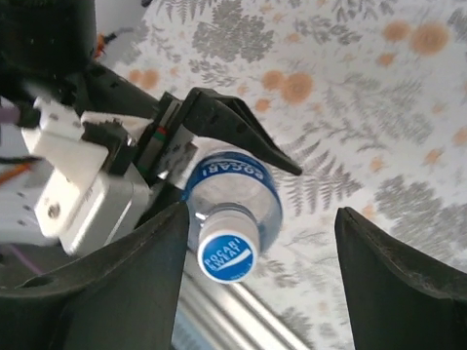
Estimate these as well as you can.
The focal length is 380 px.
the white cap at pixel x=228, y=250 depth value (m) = 0.181
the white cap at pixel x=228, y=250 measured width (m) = 0.028
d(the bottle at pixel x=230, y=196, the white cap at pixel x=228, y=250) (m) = 0.042
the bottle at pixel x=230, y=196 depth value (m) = 0.216
